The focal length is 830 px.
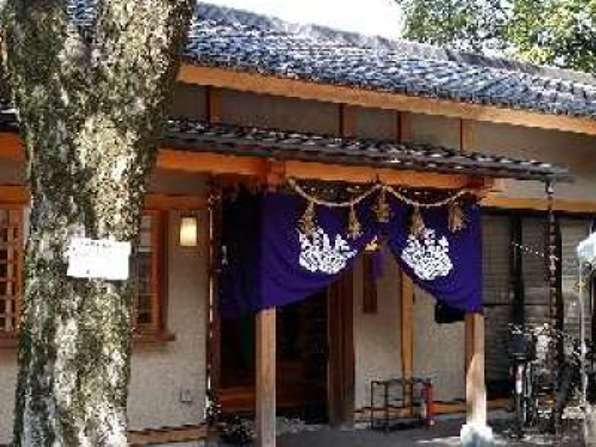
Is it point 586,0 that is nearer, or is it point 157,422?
point 157,422

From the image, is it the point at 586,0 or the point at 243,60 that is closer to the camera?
the point at 243,60

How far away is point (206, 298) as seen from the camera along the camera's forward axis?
8782mm

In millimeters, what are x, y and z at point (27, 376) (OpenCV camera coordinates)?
(-1446, 817, 4369)

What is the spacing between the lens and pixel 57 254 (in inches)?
172

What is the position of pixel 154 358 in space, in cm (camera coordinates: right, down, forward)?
(-147, 138, 840)

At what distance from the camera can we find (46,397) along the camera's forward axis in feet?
14.1

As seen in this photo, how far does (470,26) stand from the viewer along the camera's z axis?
839 inches

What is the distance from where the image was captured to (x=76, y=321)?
170 inches

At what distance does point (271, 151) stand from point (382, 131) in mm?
3047

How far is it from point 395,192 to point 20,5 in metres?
4.66

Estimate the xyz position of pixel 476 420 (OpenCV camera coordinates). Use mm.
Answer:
(1930, 2144, 9030)

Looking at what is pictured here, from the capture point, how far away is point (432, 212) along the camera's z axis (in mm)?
8791

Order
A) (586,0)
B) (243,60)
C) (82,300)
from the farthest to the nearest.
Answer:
1. (586,0)
2. (243,60)
3. (82,300)

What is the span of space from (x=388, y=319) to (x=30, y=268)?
6362mm

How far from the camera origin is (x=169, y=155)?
718cm

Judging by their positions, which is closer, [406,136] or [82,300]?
[82,300]

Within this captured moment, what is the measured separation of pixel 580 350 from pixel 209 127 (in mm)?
5199

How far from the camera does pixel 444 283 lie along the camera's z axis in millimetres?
8793

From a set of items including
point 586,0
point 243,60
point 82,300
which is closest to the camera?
point 82,300

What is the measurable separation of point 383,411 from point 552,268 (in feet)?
9.61

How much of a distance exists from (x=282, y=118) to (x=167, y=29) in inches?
191

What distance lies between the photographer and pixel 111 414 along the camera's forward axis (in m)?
4.35
